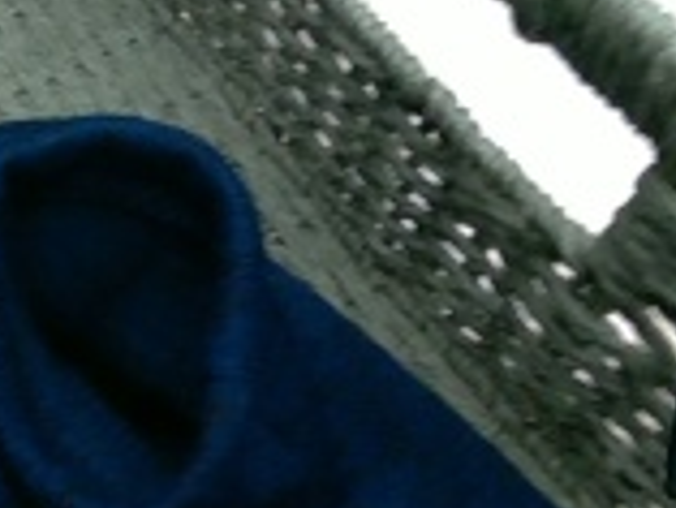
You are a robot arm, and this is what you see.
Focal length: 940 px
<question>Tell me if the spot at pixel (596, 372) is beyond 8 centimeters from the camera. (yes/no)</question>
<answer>yes</answer>
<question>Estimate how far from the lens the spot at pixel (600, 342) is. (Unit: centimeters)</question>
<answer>17.6</answer>
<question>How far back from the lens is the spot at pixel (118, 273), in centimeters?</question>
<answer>18.0</answer>
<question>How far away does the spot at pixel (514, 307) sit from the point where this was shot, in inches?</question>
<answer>7.7</answer>
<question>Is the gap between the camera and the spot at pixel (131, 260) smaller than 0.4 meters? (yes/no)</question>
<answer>yes</answer>
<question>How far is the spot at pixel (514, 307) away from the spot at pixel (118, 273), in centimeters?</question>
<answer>8.0</answer>
